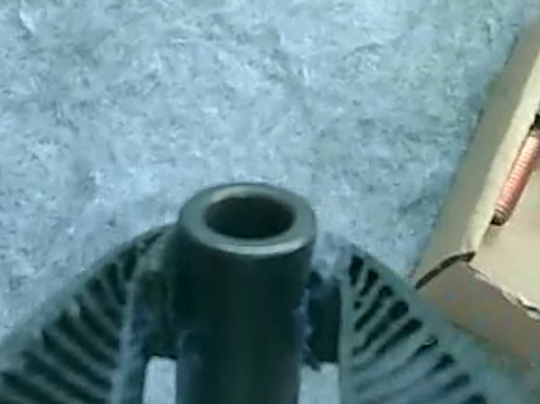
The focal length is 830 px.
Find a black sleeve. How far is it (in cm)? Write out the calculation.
Pixel: (234, 362)
Edges: (177, 320), (305, 320)
Size in pixels = 305 - 177 = 128 px
Actual size ≈ 1.8 cm
Depth = focal length · actual size / size in pixels = 830 · 1.8 / 128 = 11.7 cm
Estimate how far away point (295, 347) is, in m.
0.121
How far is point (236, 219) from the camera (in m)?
0.125
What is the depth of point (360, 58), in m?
0.263
